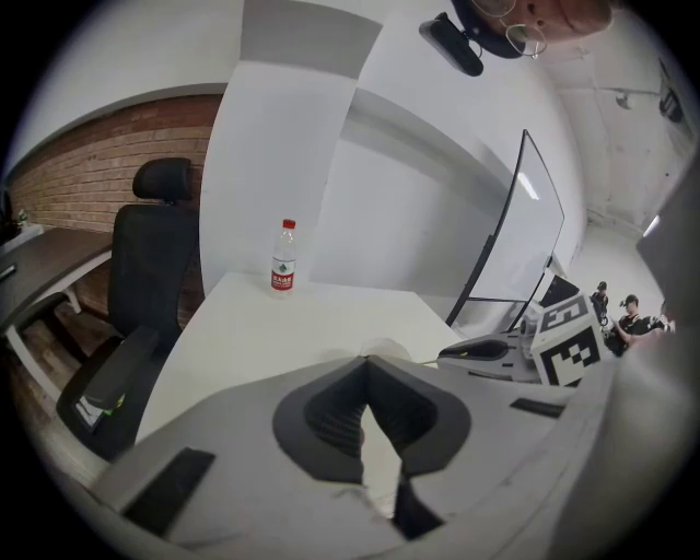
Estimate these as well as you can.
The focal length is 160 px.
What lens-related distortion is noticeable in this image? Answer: Strong fisheye distortion with dark corners
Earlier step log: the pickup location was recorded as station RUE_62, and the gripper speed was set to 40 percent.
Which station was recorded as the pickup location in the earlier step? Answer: RUE_62
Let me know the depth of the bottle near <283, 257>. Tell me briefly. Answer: 40 cm.
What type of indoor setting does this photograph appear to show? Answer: An office or workspace
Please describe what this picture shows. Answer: A wide-angle view past a gripper's dark jaws shows a red-capped bottle on a white table, with a black office chair to the left, a large screen to the right and people in the room.
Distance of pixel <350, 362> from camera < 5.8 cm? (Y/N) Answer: N
